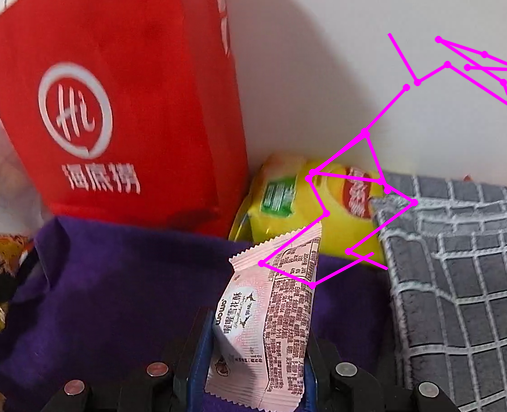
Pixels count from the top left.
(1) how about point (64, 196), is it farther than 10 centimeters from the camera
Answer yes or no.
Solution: Yes.
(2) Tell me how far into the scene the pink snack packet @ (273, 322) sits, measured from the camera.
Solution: About 9.1 centimeters.
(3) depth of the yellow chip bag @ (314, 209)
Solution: Estimated at 23.5 centimeters.
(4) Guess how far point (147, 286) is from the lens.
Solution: Roughly 22.8 centimeters.
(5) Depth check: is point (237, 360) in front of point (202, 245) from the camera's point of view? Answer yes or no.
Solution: Yes.
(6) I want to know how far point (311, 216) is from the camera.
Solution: It's about 23.2 centimeters away.
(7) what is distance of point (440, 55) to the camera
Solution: 19.6 centimeters from the camera.
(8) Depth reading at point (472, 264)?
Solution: Estimated at 18.6 centimeters.
